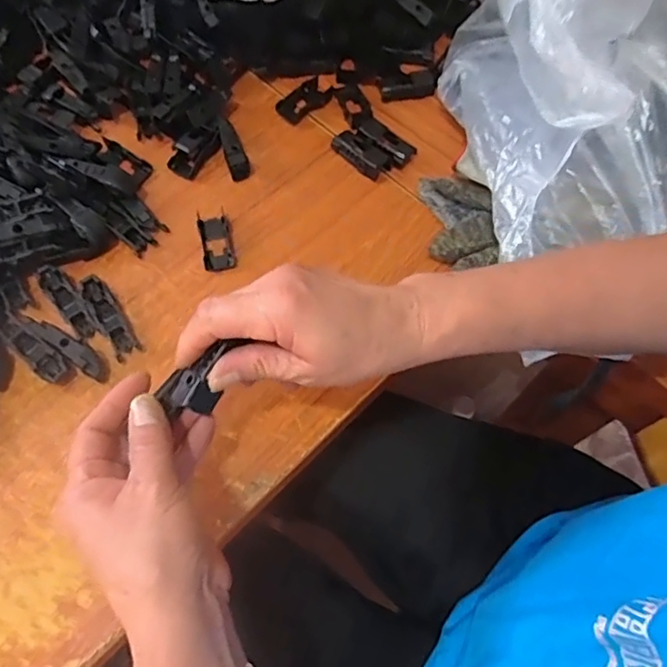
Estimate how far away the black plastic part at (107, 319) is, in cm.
42.8
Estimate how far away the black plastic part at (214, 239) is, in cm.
46.3
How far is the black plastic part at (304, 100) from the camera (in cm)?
53.0
